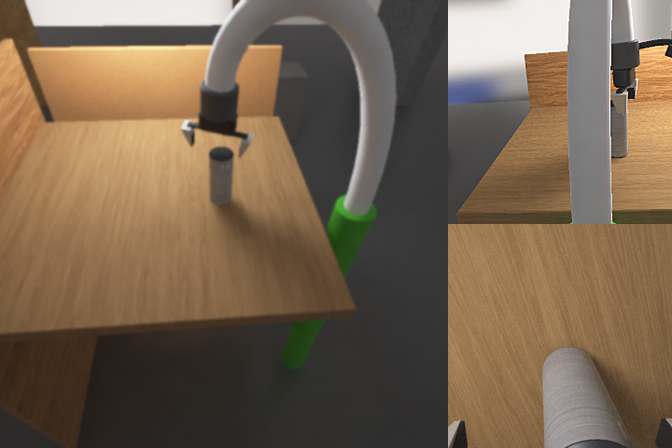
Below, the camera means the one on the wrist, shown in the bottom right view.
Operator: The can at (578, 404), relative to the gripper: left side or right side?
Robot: Right.
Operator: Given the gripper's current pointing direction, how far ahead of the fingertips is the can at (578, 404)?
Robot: ~2.1 cm.
